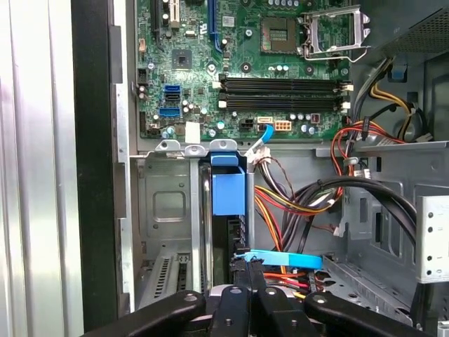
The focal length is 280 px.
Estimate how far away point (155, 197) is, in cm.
32.1
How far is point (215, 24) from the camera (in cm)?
30.2
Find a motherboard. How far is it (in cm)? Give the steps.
Pixel: (222, 66)
Endpoints: (137, 70), (349, 70)
Apparent size = 349 - 137 = 212 px
Real size ≈ 24.1 cm
Depth = focal length · real size / apparent size = 280 · 24.1 / 212 = 31.8 cm
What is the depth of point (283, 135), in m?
0.320
